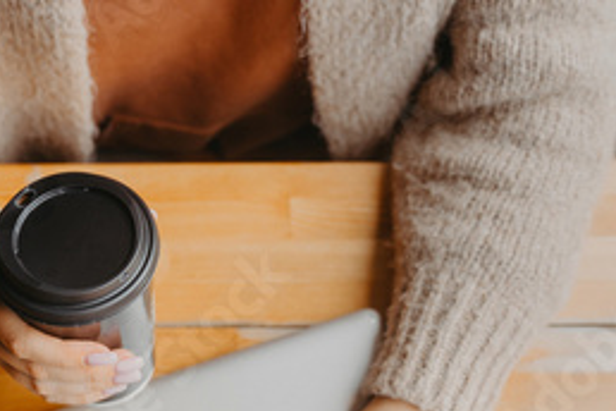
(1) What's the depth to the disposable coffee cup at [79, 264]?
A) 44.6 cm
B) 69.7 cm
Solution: B) 69.7 cm
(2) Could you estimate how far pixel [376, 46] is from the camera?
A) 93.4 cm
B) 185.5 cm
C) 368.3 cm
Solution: A) 93.4 cm
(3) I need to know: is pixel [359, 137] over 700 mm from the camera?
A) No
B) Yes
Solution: B) Yes
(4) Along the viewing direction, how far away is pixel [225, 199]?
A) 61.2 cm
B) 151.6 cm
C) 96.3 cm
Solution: C) 96.3 cm
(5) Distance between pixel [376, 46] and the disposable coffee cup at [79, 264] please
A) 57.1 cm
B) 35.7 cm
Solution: B) 35.7 cm
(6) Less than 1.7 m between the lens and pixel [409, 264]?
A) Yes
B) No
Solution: A) Yes
